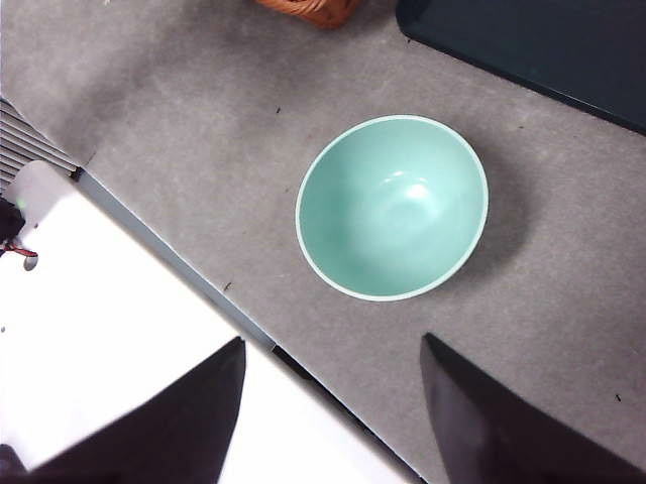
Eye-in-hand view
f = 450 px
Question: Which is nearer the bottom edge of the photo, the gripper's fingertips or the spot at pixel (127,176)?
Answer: the gripper's fingertips

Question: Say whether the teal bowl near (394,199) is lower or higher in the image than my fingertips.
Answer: higher

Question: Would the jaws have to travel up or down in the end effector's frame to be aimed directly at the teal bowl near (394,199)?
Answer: down

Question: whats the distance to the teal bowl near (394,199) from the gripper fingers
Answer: 22.4 cm

